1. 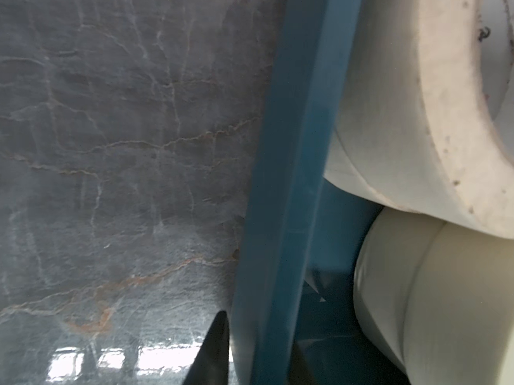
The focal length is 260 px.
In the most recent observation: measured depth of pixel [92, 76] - 4.0 inches
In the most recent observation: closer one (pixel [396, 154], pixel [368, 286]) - pixel [396, 154]
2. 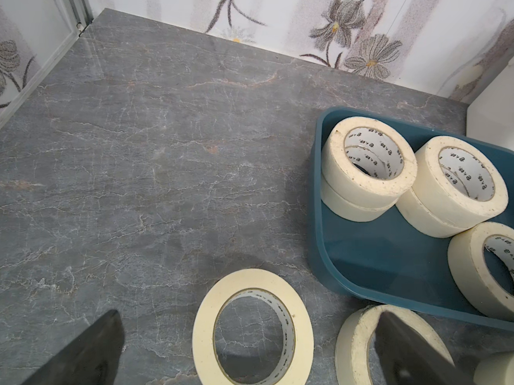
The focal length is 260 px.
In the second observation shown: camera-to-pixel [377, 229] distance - 14.8 inches
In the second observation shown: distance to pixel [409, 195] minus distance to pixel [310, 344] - 4.5 inches
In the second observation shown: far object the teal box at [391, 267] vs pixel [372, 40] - pixel [372, 40]
